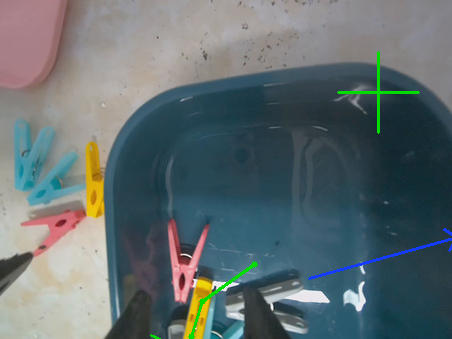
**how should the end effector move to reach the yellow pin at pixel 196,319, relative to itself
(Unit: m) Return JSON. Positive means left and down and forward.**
{"left_m": 0.003, "down_m": 0.091, "forward_m": 0.043}

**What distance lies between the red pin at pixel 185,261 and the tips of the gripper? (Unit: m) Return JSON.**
{"value_m": 0.091}

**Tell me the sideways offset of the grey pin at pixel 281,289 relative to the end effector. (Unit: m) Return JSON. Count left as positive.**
{"left_m": -0.057}

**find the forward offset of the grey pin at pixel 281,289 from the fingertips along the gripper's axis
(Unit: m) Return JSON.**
{"value_m": 0.049}

